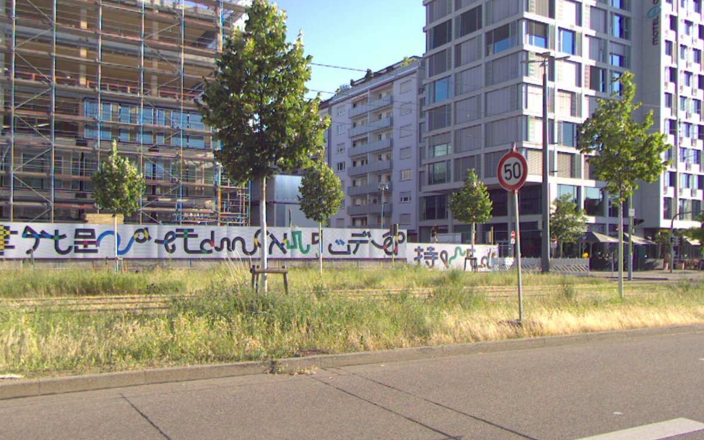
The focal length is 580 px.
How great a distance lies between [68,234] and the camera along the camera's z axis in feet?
109

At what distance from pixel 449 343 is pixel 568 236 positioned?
54639mm

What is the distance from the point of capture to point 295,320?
8507mm

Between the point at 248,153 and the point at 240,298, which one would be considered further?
the point at 248,153

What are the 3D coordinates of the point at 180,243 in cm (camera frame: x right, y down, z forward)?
(-1103, 143, 3625)

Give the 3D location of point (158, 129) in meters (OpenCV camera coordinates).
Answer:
(-15.33, -6.89, 44.63)

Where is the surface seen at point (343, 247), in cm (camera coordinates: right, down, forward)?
(-68, 188, 4154)

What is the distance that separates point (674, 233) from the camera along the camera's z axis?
65.6 metres

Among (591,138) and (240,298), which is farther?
(591,138)

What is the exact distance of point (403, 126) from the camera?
8192cm

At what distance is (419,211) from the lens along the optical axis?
7803cm

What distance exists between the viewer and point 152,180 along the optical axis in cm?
4335

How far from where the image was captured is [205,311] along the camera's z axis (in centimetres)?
857

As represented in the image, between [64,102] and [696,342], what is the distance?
44453 mm

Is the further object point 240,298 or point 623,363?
point 240,298

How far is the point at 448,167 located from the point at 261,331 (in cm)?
6158

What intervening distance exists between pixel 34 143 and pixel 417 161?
50.6m

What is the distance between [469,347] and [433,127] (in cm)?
6359

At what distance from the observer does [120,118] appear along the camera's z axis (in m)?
40.6

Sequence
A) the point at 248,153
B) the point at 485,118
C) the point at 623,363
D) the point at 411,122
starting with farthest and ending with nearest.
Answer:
the point at 411,122, the point at 485,118, the point at 248,153, the point at 623,363

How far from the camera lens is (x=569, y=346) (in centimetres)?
864

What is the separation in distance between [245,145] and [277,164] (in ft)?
2.03

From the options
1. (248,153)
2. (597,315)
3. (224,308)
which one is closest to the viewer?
(224,308)
